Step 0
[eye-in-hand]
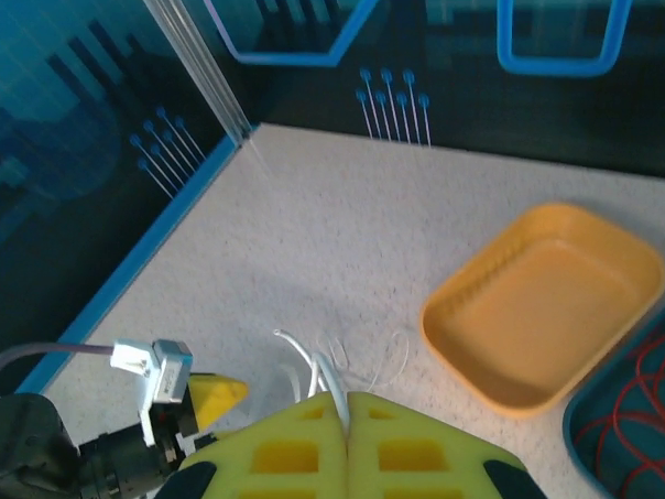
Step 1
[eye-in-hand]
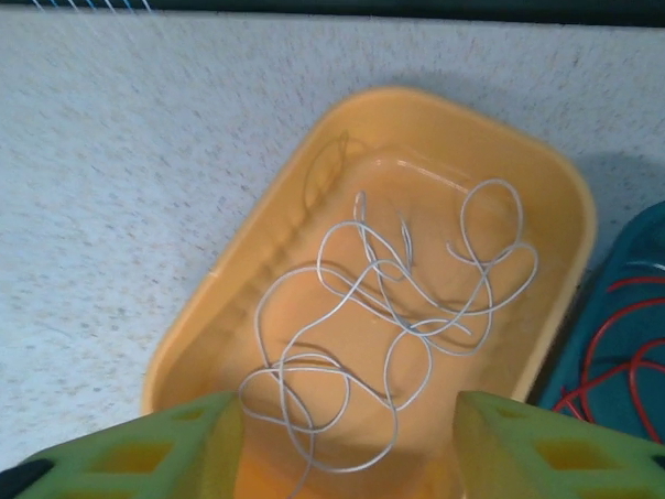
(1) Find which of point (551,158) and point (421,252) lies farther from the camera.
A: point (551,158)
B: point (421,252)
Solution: B
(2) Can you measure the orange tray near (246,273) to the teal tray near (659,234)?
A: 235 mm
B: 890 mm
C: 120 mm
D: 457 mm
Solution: A
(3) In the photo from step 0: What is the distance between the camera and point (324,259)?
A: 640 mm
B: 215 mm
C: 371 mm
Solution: A
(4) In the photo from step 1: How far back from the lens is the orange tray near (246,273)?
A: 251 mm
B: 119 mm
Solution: A
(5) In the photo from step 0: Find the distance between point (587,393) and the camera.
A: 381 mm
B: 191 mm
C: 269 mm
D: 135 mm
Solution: A
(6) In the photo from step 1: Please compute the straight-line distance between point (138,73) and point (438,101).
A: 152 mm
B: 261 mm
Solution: B
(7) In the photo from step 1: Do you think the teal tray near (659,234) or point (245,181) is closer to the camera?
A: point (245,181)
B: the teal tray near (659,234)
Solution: B
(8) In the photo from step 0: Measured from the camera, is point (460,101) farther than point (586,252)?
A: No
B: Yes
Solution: B
